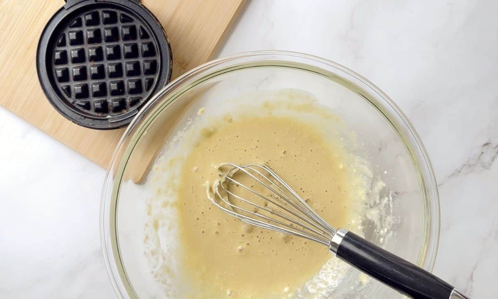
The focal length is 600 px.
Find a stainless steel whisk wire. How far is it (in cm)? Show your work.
Pixel: (278, 201)
Opposite edges: (218, 180), (333, 234)
Size in pixels = sqrt((333 - 218)^2 + (234 - 180)^2) = 127 px
True size ≈ 13.0 cm
Distance from the camera = focal length * true size / size in pixels = 600 * 13.0 / 127 = 61.4 cm
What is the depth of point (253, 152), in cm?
63.0
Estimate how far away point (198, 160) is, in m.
0.637
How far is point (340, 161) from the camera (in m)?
0.639
